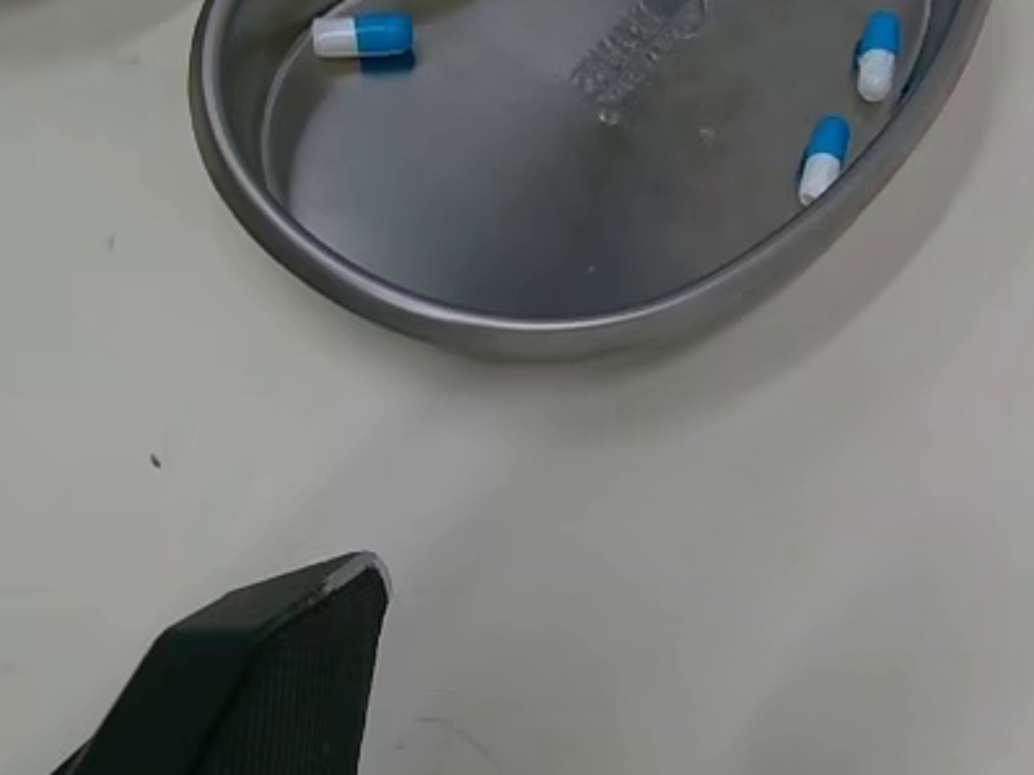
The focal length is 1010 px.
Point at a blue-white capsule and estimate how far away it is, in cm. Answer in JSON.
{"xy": [382, 34], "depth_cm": 19.6}
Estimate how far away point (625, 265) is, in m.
0.20
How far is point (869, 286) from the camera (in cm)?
20.0
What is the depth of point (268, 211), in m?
0.17
